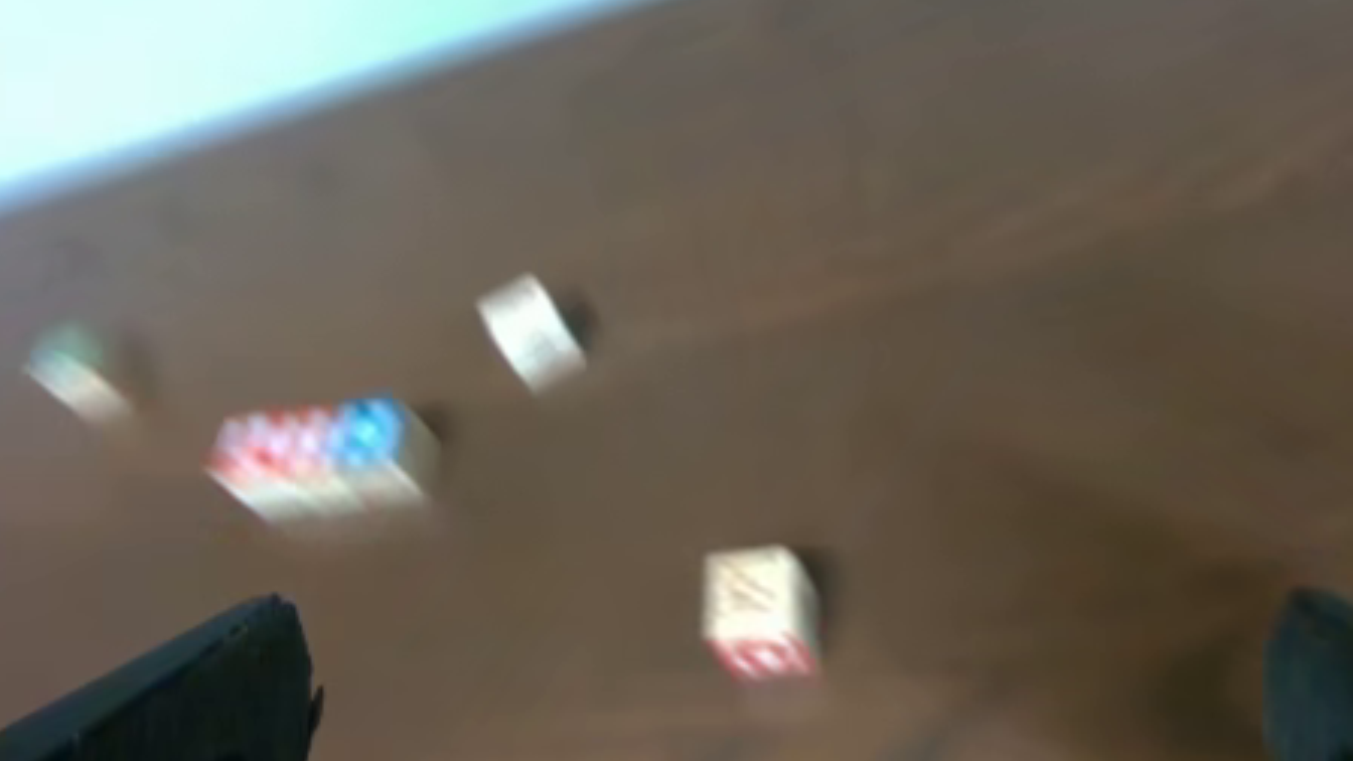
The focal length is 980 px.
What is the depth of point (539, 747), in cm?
34.3
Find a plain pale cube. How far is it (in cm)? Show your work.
Position in the image: (520, 315)
Opposite edges: (504, 289), (558, 379)
Size in pixels = sqrt((558 - 504)**2 + (379 - 289)**2) = 105 px
True size ~ 5.0 cm
Distance = focal length * true size / size in pixels = 980 * 5.0 / 105 = 46.7 cm
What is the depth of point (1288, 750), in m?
0.090
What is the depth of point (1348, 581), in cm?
30.7
